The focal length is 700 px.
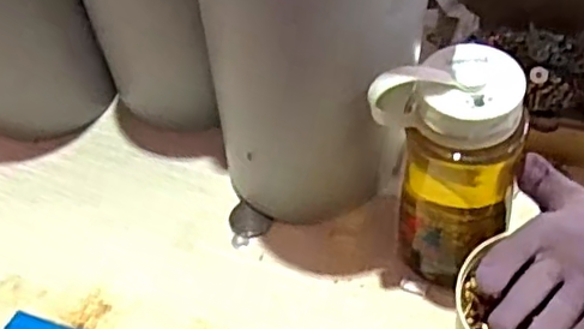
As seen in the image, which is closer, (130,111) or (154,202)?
(154,202)

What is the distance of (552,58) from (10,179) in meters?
0.50

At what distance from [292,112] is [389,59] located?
9.0 cm

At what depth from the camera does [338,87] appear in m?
0.49

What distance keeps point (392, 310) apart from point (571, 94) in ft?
0.76

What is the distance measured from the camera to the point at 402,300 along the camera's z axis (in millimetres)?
540

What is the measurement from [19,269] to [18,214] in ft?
0.20

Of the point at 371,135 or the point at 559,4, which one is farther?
the point at 559,4

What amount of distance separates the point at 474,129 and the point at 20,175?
0.43m

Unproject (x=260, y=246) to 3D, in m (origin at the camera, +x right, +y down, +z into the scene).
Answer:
(-0.025, 0.068, 0.587)

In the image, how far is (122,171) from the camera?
644 millimetres

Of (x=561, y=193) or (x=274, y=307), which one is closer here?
(x=561, y=193)

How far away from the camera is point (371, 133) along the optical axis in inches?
21.04

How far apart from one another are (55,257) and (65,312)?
0.06 m

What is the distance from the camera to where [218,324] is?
1.784 ft

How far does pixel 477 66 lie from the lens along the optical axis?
0.43m

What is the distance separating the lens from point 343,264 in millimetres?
568

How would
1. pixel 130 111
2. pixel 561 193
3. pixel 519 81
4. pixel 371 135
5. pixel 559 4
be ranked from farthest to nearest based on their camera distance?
pixel 130 111 → pixel 559 4 → pixel 371 135 → pixel 561 193 → pixel 519 81

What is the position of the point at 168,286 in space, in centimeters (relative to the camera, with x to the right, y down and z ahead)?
(-9.8, 9.8, 57.3)

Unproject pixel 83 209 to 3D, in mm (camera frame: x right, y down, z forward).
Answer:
(-179, 39, 623)

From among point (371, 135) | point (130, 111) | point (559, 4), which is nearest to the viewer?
point (371, 135)

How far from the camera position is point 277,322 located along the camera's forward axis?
1.782ft

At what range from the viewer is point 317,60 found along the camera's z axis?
47.0 cm
